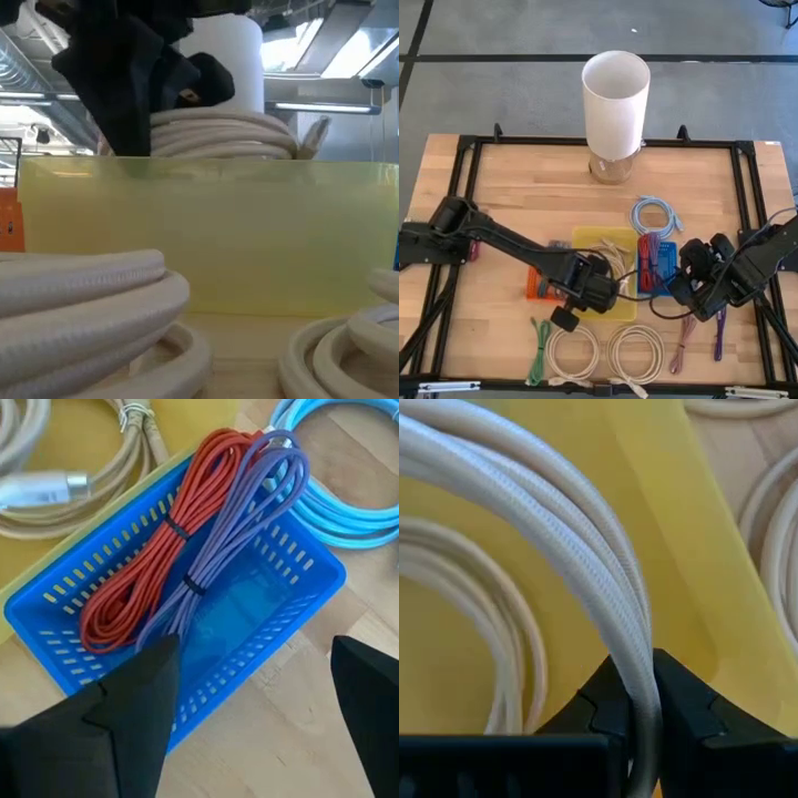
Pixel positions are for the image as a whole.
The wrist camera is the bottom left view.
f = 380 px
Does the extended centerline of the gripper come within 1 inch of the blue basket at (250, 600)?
Nope
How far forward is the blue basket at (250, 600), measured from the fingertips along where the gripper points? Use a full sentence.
Only counting the approach direction, the blue basket at (250, 600) is forward of the fingertip plane by 146 millimeters.
